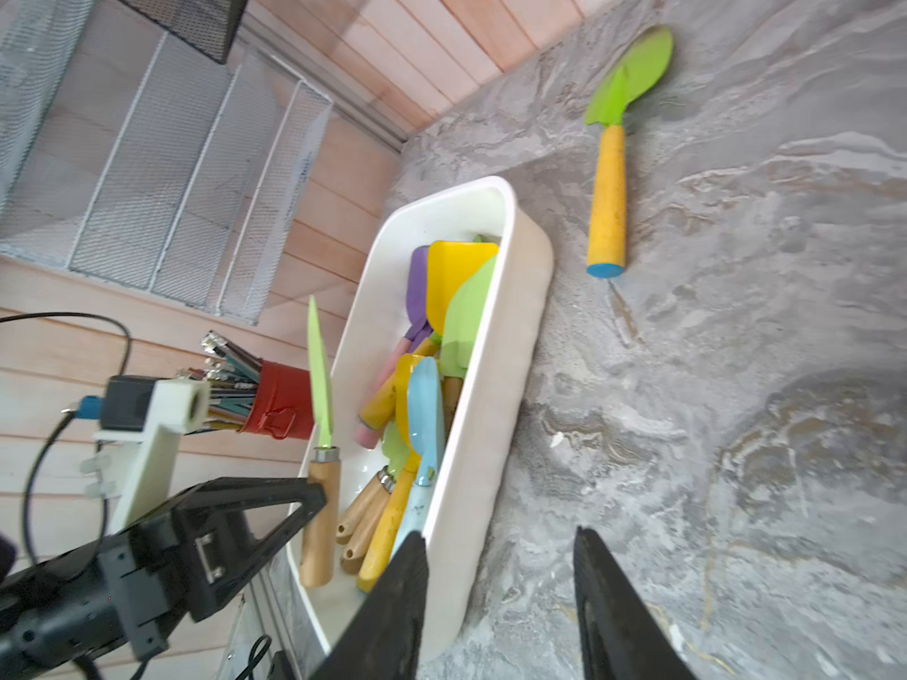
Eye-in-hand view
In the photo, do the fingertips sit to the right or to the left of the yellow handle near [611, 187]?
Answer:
Left
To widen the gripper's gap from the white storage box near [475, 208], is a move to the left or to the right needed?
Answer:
Right
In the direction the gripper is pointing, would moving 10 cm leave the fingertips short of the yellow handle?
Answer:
Yes
